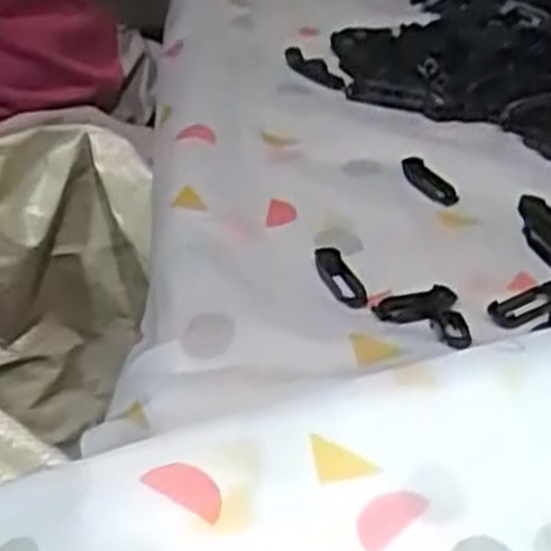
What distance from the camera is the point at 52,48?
908 millimetres

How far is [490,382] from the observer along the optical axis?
461 millimetres

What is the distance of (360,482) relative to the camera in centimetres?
43.6

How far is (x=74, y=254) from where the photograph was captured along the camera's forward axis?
873mm

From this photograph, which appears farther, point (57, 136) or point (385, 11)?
point (385, 11)

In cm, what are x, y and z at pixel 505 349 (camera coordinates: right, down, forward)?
(11.4, 3.7, 47.7)

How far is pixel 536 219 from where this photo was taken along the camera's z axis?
0.68 meters

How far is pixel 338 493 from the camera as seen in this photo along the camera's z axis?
0.43m

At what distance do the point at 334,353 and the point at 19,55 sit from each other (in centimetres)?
51.3

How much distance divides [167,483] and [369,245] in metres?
0.26

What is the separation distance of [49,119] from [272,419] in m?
0.47

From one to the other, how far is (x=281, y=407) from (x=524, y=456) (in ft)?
0.38

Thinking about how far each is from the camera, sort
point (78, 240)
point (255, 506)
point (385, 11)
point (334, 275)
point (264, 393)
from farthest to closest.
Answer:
point (385, 11) → point (78, 240) → point (334, 275) → point (264, 393) → point (255, 506)

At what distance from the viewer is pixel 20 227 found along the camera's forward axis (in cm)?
82.1

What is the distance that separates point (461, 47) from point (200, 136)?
0.872 ft

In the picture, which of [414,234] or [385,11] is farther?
[385,11]

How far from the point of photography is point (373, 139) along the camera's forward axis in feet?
2.46

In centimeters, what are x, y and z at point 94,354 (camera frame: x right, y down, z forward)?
(-18.2, 8.0, 97.7)

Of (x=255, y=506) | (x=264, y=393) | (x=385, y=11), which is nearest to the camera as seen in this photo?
(x=255, y=506)

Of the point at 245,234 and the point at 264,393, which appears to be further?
the point at 245,234

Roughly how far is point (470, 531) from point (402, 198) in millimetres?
320

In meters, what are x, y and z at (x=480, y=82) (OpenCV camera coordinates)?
(0.172, -0.162, 0.808)

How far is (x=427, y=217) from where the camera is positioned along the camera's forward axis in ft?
2.22
